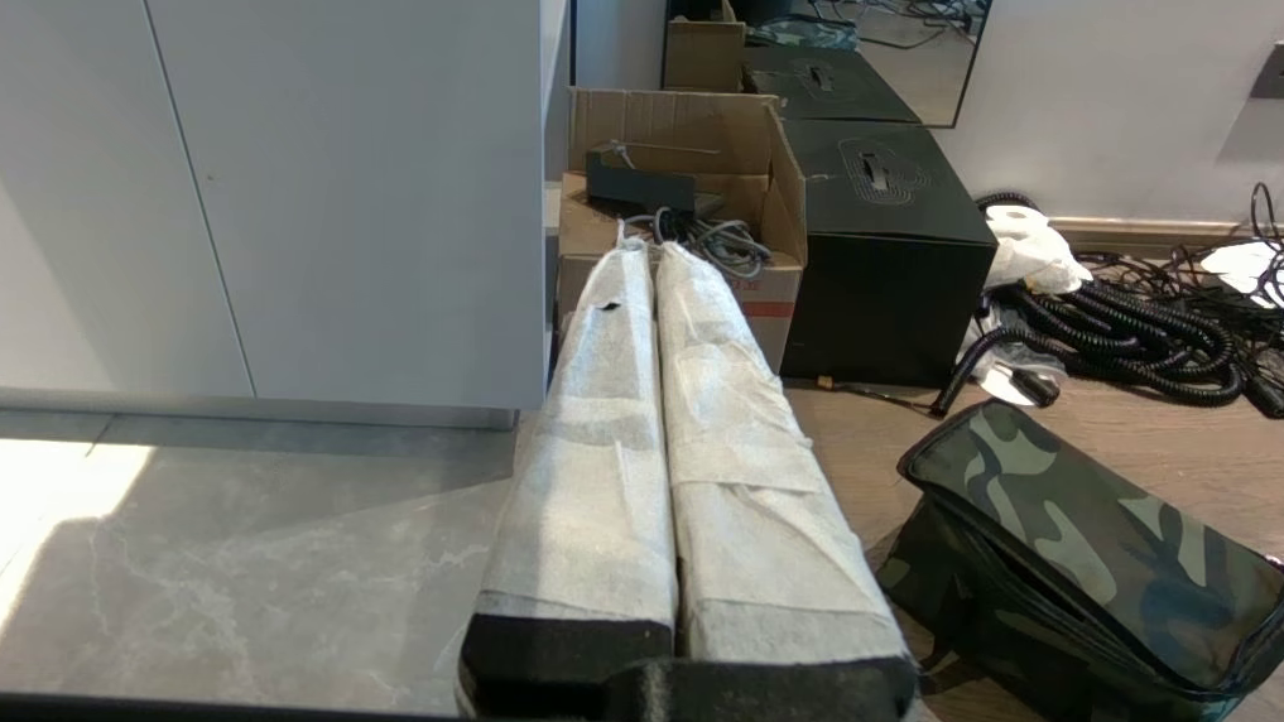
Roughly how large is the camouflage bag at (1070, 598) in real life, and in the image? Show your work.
True size ≈ 23.8 cm
Opposite edges: (1015, 694), (1137, 486)
Size in pixels = √((1137 - 1015)² + (694 - 486)²) = 241 px
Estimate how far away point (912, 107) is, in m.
1.352
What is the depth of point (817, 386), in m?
1.182
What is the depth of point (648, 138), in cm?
118.3
